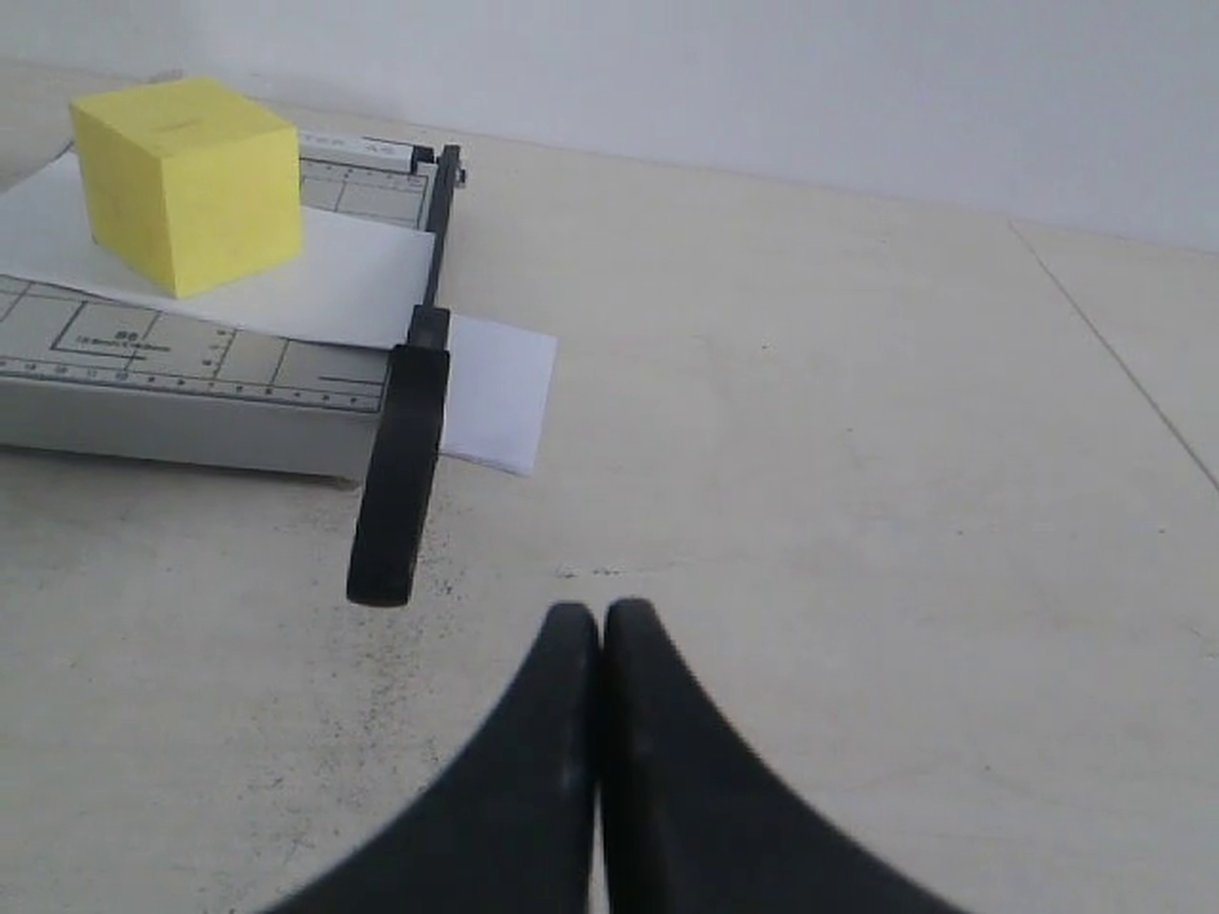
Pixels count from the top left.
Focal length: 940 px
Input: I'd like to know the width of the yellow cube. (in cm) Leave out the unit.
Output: 8.4
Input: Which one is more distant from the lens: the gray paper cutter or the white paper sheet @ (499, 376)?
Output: white paper sheet
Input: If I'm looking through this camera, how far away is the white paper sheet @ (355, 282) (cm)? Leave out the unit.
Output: 41.1
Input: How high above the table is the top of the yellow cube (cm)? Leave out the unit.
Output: 10.0
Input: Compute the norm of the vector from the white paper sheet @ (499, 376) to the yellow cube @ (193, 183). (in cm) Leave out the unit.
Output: 15.2
